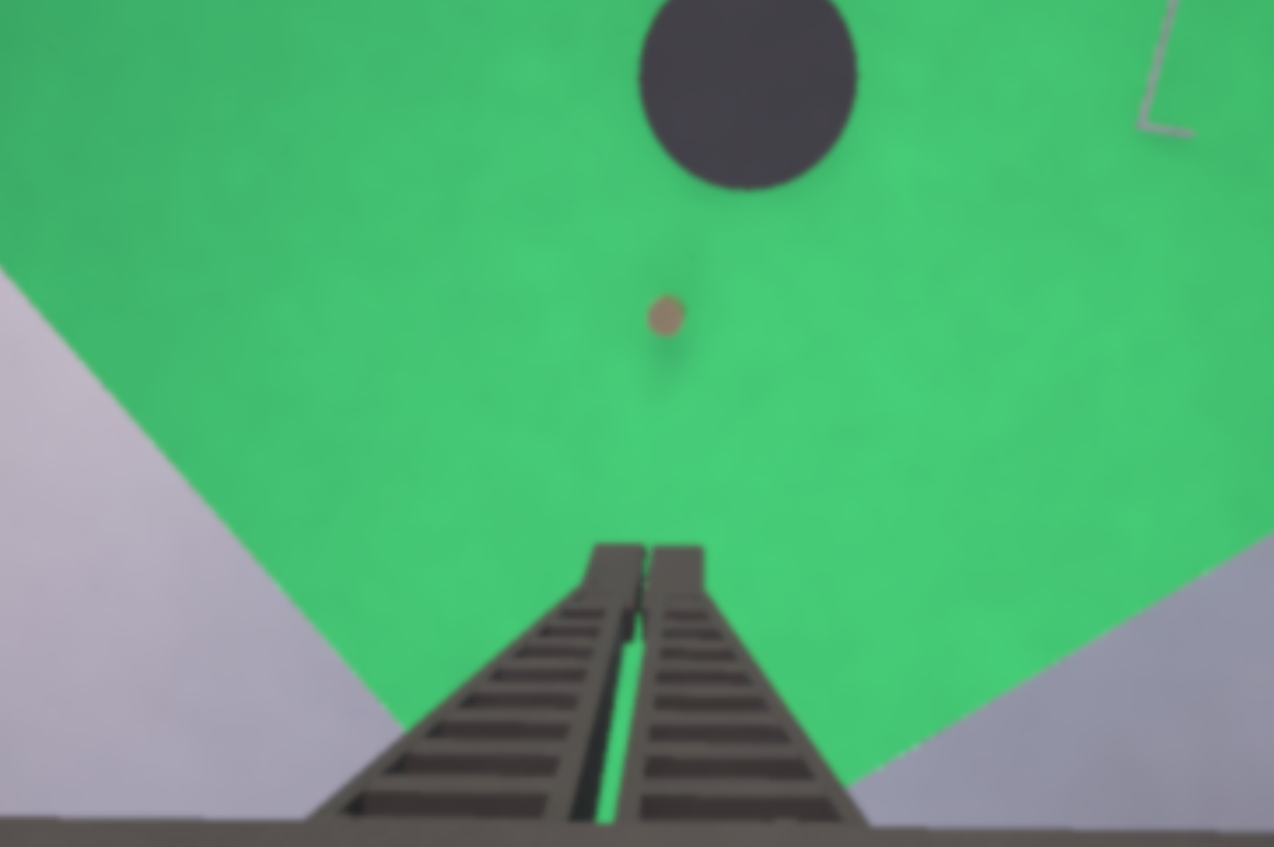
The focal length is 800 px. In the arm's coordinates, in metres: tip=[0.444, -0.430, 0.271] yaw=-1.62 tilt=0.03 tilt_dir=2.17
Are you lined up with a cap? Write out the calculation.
Cap: pixel (666, 316)
Going straight down, the gripper lands at: (694, 344)
Gap right in the image ≈ -0.012 m
Gap up in the image ≈ 0.016 m
Image right, in the arm's axes = (cos(yaw), sin(yaw)) = (cos(-1.62), sin(-1.62)) = (-0.049, -0.999)
Image up, in the arm's axes = (-sin(yaw), cos(yaw)) = (0.999, -0.049)
Move = gap right × image right + gap up × image up = -0.012 × (-0.049, -0.999) + 0.016 × (0.999, -0.049) = (0.017, 0.011) m
Target = tip + move = (0.444, -0.430) + (0.017, 0.011) = (0.461, -0.419) m
Length of the move = √(0.017² + 0.011²) = 0.02025 m
Lined up (within 0.02 m)? 0.02025 ≥ 0.02, so no
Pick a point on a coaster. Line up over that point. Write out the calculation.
Coaster: pixel (747, 75)
Going straight down, the gripper lands at: (694, 344)
Gap right in the image ≈ 0.022 m
Gap up in the image ≈ 0.123 m
Image right, in the arm's axes = (cos(yaw), sin(yaw)) = (cos(-1.62), sin(-1.62)) = (-0.049, -0.999)
Image up, in the arm's axes = (-sin(yaw), cos(yaw)) = (0.999, -0.049)
Move = gap right × image right + gap up × image up = 0.022 × (-0.049, -0.999) + 0.123 × (0.999, -0.049) = (0.122, -0.028) m
Target = tip + move = (0.444, -0.430) + (0.122, -0.028) = (0.566, -0.458) m
Length of the move = √(0.122² + (-0.028)²) = 0.125 m
Already lined up (within 0.02 m)? 0.125 ≥ 0.02, so no
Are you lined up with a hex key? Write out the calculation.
Hex key: pixel (1160, 64)
Going straight down, the gripper lands at: (694, 344)
Gap right in the image ≈ 0.205 m
Gap up in the image ≈ 0.132 m
Image right, in the arm's axes = (cos(yaw), sin(yaw)) = (cos(-1.62), sin(-1.62)) = (-0.049, -0.999)
Image up, in the arm's axes = (-sin(yaw), cos(yaw)) = (0.999, -0.049)
Move = gap right × image right + gap up × image up = 0.205 × (-0.049, -0.999) + 0.132 × (0.999, -0.049) = (0.122, -0.211) m
Target = tip + move = (0.444, -0.430) + (0.122, -0.211) = (0.566, -0.641) m
Length of the move = √(0.122² + (-0.211)²) = 0.244 m
Lined up (within 0.02 m)? 0.244 ≥ 0.02, so no
